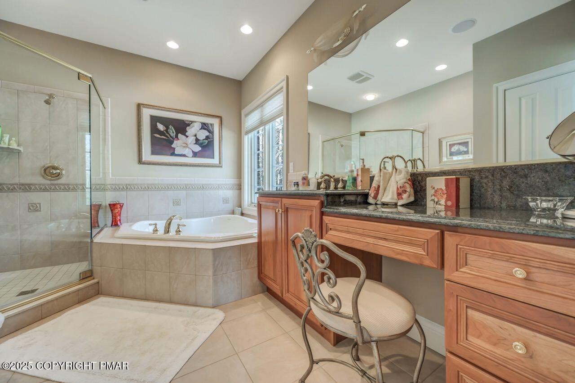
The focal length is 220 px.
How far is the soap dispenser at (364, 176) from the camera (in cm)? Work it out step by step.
Endpoints: (363, 158), (363, 189)
Actual size ~ 21.3 cm
Size in the image = 189 - 158 = 31 px
Depth = focal length * actual size / size in the image = 220 * 21.3 / 31 = 151.2 cm
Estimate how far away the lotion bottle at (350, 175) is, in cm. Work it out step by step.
Endpoints: (352, 162), (350, 189)
Actual size ~ 20.2 cm
Size in the image = sqrt((352 - 350)**2 + (189 - 162)**2) = 27 px
Depth = focal length * actual size / size in the image = 220 * 20.2 / 27 = 164.6 cm
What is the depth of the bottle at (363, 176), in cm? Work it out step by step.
Endpoints: (363, 158), (363, 189)
Actual size ~ 21.3 cm
Size in the image = 189 - 158 = 31 px
Depth = focal length * actual size / size in the image = 220 * 21.3 / 31 = 151.2 cm
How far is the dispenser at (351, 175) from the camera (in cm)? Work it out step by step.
Endpoints: (352, 161), (350, 189)
Actual size ~ 20.4 cm
Size in the image = sqrt((352 - 350)**2 + (189 - 161)**2) = 28 px
Depth = focal length * actual size / size in the image = 220 * 20.4 / 28 = 160.3 cm
